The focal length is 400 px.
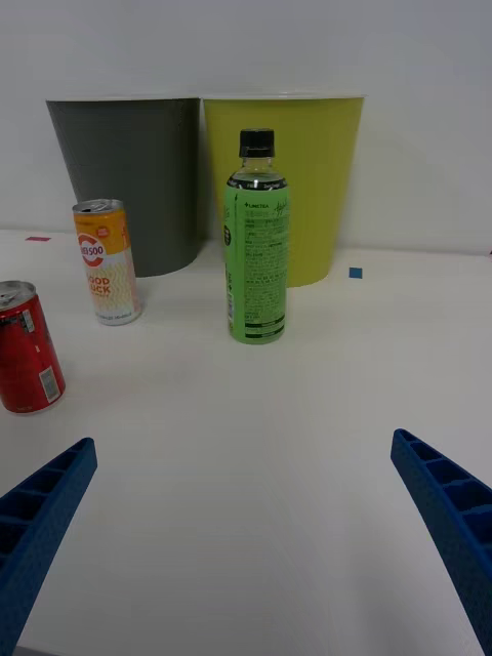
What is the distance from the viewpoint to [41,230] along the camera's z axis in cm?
76.7

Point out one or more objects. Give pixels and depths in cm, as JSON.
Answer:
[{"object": "light green bin", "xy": [298, 173], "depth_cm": 46.0}, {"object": "green-label plastic bottle", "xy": [255, 242], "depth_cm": 37.0}, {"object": "orange-and-white can", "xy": [106, 262], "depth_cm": 42.7}, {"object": "gray bin", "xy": [129, 179], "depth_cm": 50.2}, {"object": "dark red can", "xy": [28, 346], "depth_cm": 31.5}]

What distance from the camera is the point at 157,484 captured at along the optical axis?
0.285 meters

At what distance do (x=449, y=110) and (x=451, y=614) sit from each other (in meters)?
0.600

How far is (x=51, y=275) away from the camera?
59.4 centimetres

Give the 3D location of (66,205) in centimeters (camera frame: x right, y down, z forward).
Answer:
(-32.7, -22.6, 73.2)

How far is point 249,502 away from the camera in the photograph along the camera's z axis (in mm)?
271

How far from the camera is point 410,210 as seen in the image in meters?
0.637

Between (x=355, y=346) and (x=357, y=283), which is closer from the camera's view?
(x=355, y=346)

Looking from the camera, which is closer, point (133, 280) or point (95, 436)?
point (95, 436)

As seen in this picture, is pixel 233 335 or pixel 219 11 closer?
pixel 233 335

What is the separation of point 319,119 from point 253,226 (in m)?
0.164

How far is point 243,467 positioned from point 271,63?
0.548 meters

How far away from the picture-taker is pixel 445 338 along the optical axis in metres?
0.440

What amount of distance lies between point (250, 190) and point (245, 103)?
0.136 meters

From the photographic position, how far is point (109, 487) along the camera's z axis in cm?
28.3

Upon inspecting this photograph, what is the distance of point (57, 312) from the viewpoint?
500mm

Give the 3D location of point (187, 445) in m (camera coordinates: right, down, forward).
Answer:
(-0.045, 0.091, 0.315)
